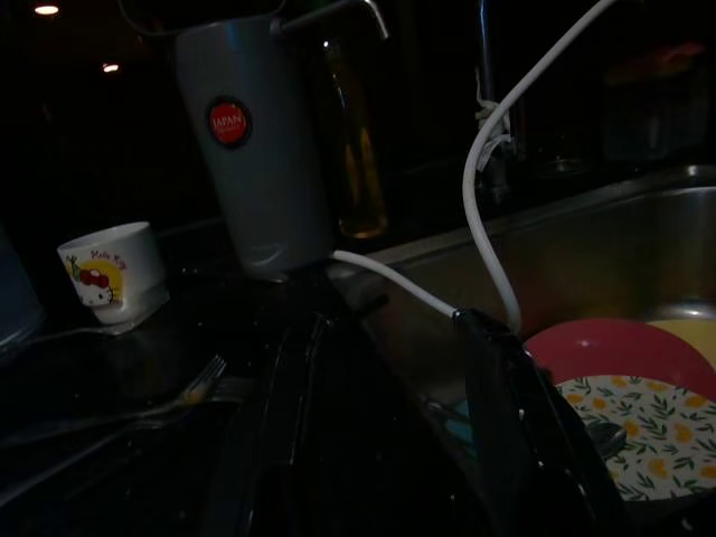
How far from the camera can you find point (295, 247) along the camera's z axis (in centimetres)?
47.3

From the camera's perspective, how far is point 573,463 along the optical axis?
6.4 cm

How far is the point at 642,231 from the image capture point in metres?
0.59

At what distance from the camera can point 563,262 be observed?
22.86 inches

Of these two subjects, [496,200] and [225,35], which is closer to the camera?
[225,35]

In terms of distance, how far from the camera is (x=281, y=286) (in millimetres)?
459

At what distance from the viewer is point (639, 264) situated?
603 millimetres

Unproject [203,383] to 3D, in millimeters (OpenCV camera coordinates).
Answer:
(-98, 76, 293)

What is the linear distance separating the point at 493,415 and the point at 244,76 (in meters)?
0.41

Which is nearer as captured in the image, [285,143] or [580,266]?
[285,143]

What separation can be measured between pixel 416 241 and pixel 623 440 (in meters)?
0.29

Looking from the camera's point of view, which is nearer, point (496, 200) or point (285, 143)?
point (285, 143)

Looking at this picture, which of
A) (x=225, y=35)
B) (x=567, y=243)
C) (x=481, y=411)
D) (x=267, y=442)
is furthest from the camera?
(x=567, y=243)

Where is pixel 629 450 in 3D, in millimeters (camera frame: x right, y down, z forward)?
(254, 171, 417)

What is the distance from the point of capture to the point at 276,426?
0.229ft

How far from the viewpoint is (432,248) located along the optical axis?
1.778ft

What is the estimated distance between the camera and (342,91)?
1.613 ft

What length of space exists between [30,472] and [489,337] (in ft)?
0.92

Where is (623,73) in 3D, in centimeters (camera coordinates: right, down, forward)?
(35.8, -25.7, 60.1)

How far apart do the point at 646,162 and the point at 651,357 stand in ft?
0.93

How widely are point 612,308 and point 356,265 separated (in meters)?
0.37

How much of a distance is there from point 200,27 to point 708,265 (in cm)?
65.7

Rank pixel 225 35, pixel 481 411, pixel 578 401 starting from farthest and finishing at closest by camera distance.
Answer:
1. pixel 578 401
2. pixel 225 35
3. pixel 481 411
